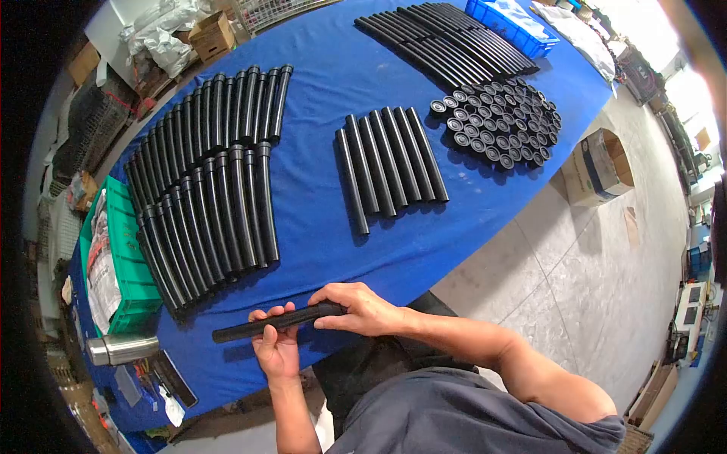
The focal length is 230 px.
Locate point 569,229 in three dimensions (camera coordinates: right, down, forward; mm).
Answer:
(1229, -3, 1099)

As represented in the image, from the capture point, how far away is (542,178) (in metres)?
0.456

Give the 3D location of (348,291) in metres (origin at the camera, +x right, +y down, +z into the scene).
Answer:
(-0.039, 0.087, 0.320)

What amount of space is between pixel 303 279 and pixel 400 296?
0.177m

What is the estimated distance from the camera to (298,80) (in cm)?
48.1

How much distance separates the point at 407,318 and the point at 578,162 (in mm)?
1466

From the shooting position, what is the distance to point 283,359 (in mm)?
323

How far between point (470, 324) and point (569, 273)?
1.275m

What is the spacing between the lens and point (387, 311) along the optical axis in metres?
0.328

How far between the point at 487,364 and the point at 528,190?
384 mm

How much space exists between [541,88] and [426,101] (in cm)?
40.4

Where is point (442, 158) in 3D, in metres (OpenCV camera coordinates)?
(0.135, -0.147, 0.447)

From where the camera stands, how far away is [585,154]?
2.872 ft

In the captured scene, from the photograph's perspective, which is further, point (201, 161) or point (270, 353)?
point (201, 161)

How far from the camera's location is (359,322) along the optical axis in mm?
314

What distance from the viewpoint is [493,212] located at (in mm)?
432

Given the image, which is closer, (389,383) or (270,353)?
(270,353)

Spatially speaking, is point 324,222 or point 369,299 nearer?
point 369,299

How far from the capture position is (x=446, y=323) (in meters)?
0.341

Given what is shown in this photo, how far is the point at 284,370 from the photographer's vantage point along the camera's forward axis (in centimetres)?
31.1

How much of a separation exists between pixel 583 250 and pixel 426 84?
4.788 ft
